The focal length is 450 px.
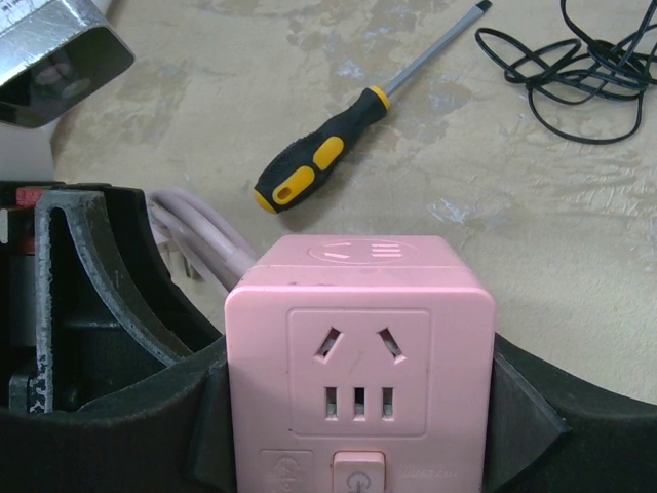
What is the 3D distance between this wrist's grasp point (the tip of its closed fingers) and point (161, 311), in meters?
0.087

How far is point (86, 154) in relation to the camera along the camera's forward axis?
382mm

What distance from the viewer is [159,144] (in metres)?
0.355

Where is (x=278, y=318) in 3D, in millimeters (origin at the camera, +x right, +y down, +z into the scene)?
(-10, 15, 95)

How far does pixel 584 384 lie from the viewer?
84 millimetres

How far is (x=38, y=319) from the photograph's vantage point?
0.411 feet

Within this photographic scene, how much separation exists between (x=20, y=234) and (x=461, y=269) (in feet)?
0.391

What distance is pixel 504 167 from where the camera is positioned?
24.7 cm

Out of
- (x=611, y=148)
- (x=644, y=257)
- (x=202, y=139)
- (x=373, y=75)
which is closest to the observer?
(x=644, y=257)

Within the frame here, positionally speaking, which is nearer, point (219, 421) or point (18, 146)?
point (219, 421)

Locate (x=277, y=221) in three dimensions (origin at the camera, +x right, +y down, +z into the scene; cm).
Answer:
(-3.2, -1.6, 29.0)

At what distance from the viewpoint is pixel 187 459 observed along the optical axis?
79mm

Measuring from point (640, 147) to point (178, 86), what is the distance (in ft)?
1.084

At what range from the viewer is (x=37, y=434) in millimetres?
46

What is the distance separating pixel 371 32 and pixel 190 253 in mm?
211

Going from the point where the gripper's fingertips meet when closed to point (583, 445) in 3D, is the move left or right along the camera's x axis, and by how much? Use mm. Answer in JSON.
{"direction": "right", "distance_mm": 23}

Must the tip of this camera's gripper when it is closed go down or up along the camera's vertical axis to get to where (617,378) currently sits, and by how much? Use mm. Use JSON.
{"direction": "down", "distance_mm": 33}

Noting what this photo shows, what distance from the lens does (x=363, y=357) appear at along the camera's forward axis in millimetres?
94

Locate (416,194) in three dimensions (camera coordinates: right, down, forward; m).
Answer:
(0.052, -0.031, 0.261)

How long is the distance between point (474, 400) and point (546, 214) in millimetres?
167

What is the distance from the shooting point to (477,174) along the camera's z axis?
25.2cm

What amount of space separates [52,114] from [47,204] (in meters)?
0.049

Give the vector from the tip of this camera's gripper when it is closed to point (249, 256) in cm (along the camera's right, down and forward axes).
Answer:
(-4.6, -2.4, 5.6)

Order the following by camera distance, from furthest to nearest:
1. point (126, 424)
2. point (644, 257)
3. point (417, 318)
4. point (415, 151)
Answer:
point (415, 151), point (644, 257), point (417, 318), point (126, 424)

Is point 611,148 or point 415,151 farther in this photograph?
point 415,151

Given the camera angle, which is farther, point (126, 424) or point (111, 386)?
point (111, 386)

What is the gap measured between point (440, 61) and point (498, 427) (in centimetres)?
25.4
